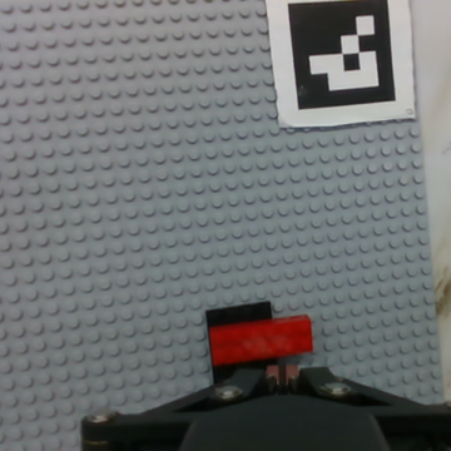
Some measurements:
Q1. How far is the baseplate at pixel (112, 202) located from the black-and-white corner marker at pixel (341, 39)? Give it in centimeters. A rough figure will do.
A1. 14 cm

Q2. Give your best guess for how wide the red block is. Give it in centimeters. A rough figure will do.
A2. 2 cm

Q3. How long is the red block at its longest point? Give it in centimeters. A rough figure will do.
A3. 5 cm

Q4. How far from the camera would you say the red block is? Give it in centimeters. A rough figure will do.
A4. 27 cm

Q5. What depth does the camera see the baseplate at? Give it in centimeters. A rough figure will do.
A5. 26 cm

